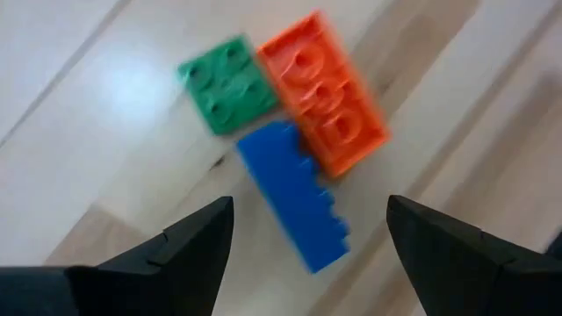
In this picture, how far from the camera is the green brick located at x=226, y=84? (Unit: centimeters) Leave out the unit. 11.6
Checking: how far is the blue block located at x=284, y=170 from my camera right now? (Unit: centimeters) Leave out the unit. 11.3
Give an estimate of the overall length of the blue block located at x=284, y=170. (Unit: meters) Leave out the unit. 0.064
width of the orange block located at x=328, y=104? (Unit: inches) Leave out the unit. 1.3
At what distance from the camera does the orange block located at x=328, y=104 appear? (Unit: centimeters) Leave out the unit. 12.3
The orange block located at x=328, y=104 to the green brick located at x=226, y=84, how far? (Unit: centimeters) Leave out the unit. 4.4
